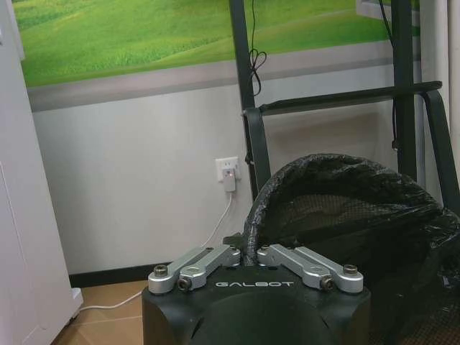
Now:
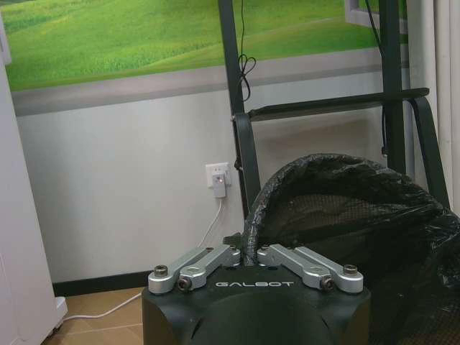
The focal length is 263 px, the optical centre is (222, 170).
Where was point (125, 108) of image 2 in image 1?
[136, 103]
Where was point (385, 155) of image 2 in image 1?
[395, 149]
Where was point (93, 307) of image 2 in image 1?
[108, 298]
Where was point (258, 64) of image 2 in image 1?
[268, 58]
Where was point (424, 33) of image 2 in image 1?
[438, 25]
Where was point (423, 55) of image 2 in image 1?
[436, 48]
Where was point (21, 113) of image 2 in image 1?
[37, 109]
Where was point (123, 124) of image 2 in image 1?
[135, 119]
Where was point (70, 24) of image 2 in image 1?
[82, 20]
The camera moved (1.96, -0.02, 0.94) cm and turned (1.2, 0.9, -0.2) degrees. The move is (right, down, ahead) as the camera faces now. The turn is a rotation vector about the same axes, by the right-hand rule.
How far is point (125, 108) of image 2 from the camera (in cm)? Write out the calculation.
Same point in image 1: (136, 103)
Lens distortion: small
With the camera's turn undone = (136, 103) rotated by (-1.2, -0.9, 0.2) degrees = (132, 108)
Disparity in x = 132 − 125 = 7 px, too small to triangulate
Depth ≈ 82.0 cm
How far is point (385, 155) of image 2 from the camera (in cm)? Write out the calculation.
Same point in image 1: (395, 149)
Lens distortion: small
With the camera's turn undone = (395, 149) rotated by (-1.2, -0.9, 0.2) degrees = (389, 155)
Disparity in x = 389 − 385 = 4 px, too small to triangulate
Depth ≈ 74.9 cm
